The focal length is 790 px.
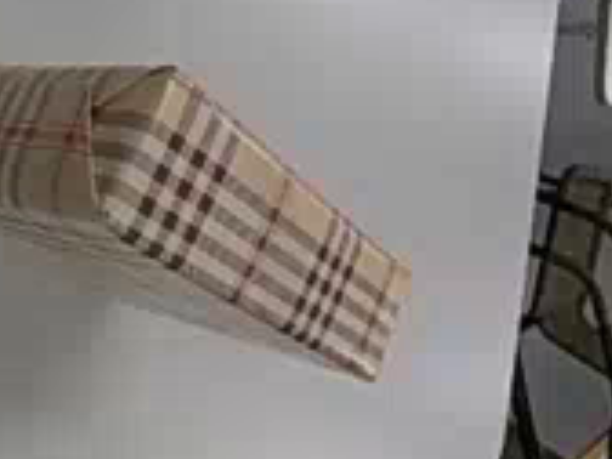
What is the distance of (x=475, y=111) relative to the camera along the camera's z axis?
0.481 meters

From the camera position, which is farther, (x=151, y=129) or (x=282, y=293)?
(x=282, y=293)

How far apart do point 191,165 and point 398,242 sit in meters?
0.300

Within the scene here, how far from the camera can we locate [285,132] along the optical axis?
0.334 meters

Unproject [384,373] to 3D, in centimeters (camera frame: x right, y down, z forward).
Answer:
(4.3, 7.8, 43.6)

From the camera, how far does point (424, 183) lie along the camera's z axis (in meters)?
0.442

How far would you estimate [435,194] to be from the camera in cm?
45.5

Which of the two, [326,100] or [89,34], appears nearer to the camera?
[89,34]

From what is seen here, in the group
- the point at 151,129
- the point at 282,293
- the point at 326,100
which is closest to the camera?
the point at 151,129

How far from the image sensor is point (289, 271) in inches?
6.47

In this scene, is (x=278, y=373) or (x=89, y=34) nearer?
(x=89, y=34)

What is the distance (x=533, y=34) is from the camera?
542 mm

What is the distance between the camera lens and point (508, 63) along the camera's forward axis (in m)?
0.513

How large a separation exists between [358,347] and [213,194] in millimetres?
66

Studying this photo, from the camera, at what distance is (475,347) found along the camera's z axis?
53.2 centimetres

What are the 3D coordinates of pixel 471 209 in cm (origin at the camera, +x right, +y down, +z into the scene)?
(10.4, -1.3, 49.8)

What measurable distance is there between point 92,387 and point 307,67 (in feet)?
0.523

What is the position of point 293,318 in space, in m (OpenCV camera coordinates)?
(-0.003, 0.019, 0.170)

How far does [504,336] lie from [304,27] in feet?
1.061

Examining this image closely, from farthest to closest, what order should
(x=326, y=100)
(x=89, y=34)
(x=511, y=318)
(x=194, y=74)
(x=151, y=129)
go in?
(x=511, y=318)
(x=326, y=100)
(x=194, y=74)
(x=89, y=34)
(x=151, y=129)

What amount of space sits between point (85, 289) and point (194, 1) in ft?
0.355

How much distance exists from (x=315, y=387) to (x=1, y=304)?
0.596 ft

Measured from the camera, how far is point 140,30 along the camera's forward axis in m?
0.262
